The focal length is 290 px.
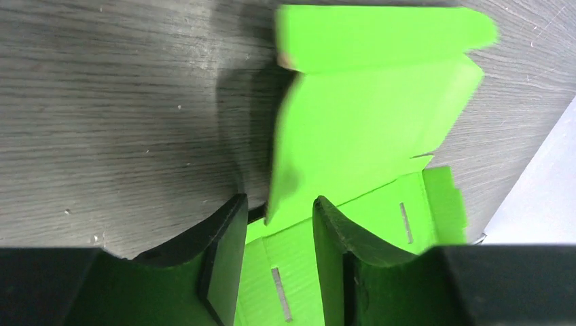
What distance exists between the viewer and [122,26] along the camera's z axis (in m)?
0.088

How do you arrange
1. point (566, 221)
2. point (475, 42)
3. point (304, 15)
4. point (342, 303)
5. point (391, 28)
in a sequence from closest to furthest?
point (342, 303) → point (304, 15) → point (391, 28) → point (475, 42) → point (566, 221)

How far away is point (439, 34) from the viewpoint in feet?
0.550

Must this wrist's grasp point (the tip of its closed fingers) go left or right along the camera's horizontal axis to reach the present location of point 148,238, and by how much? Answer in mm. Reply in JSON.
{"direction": "left", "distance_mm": 59}

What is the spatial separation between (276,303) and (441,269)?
146mm

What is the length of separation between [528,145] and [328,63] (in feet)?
1.548

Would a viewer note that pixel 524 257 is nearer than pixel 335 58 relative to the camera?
Yes

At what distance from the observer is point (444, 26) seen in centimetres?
16.9

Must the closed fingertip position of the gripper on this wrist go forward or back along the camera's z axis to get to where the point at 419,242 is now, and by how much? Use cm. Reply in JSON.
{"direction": "forward", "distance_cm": 7.1}

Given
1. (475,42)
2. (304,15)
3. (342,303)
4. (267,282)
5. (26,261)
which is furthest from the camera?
(475,42)

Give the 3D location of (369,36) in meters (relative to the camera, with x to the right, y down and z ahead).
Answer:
(0.039, -0.061, 0.136)

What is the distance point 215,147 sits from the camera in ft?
0.423

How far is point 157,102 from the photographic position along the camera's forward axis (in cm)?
10.6

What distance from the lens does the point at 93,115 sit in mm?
96

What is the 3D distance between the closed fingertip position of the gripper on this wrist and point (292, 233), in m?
0.035

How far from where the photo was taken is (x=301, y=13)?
0.114m

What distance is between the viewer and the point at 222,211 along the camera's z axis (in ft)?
0.387

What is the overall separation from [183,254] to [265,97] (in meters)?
0.079

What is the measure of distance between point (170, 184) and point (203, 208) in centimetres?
2.3

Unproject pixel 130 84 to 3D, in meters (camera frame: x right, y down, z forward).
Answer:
(-0.052, -0.027, 0.098)

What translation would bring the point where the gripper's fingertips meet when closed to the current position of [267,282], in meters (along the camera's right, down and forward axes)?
(-0.007, 0.046, 0.014)

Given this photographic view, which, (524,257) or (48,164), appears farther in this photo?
(48,164)

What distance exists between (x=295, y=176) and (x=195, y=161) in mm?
56

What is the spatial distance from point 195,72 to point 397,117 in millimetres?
129

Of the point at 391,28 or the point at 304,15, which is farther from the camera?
the point at 391,28

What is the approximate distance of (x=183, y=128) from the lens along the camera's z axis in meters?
0.116

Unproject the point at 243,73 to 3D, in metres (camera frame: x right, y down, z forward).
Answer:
(-0.017, -0.038, 0.119)
